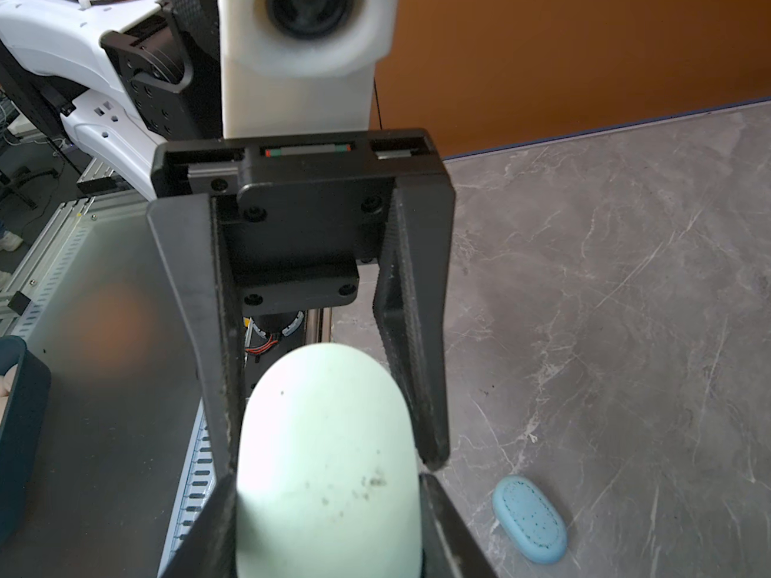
Looking at the picture, what's the actual width of the blue case located at (529,518) (meters)?

Something like 0.040 m.

